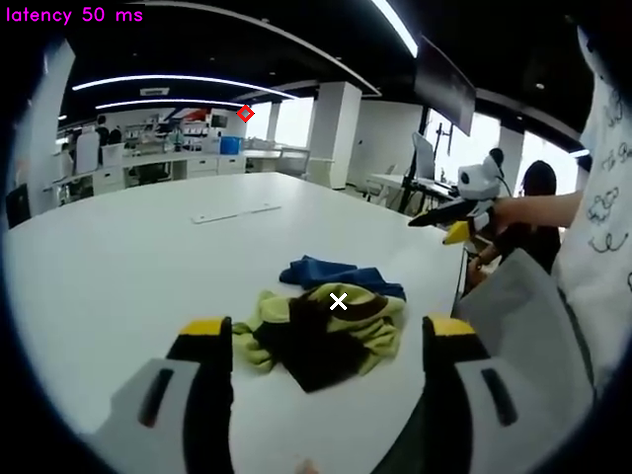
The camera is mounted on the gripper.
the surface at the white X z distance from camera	209 mm
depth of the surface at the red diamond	6262 mm
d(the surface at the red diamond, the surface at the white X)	7985 mm
